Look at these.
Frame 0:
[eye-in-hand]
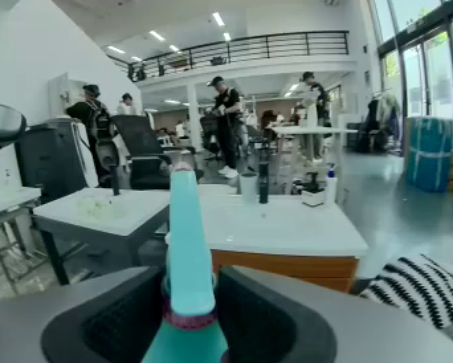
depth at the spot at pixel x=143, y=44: 5.90 m
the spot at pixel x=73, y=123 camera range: 1.61 m
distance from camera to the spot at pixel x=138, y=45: 5.92 m
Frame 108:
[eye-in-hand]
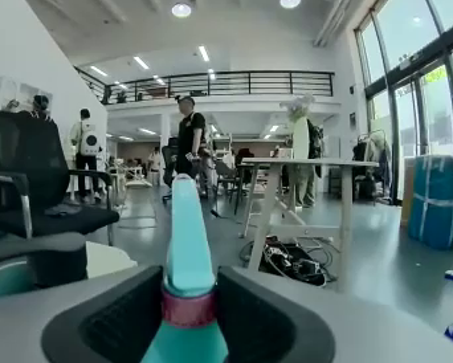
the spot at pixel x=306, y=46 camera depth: 5.12 m
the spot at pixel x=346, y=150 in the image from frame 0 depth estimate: 4.84 m
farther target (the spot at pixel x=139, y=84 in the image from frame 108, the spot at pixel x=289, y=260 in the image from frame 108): the spot at pixel x=139, y=84 in the image from frame 108
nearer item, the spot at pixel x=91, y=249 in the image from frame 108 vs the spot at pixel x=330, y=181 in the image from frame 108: the spot at pixel x=91, y=249 in the image from frame 108
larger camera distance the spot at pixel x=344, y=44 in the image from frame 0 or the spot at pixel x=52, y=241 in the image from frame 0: the spot at pixel x=344, y=44 in the image from frame 0
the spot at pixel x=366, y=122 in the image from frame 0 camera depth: 4.44 m
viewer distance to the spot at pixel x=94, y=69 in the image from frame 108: 5.67 m
